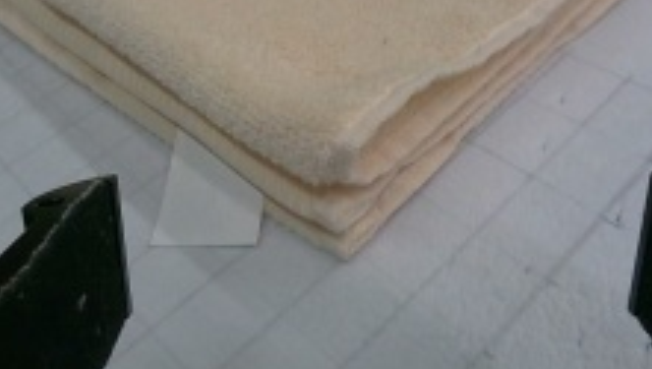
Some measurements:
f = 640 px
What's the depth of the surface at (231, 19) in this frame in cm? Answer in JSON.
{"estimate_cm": 18.0}

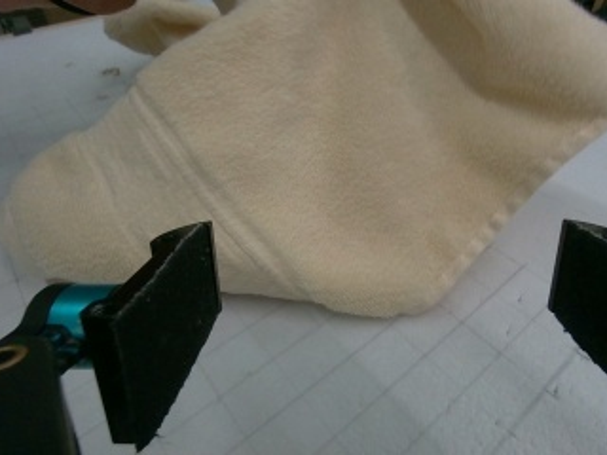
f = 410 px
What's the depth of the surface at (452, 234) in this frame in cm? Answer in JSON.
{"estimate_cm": 17.5}

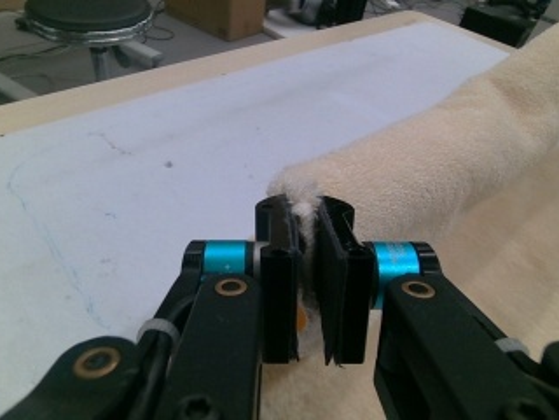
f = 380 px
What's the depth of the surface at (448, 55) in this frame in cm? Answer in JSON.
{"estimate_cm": 50.8}

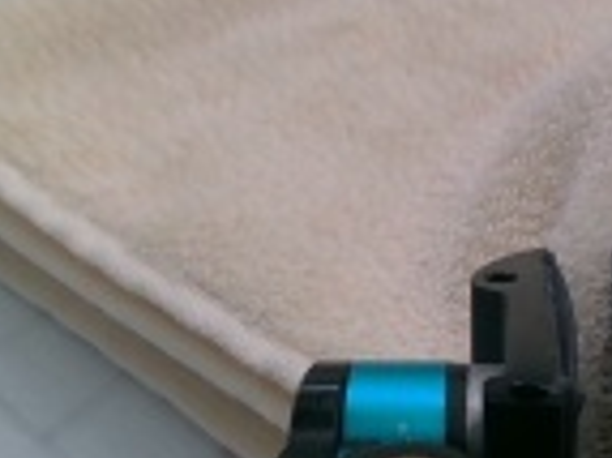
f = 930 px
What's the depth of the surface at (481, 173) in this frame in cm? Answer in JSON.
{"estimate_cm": 16.4}

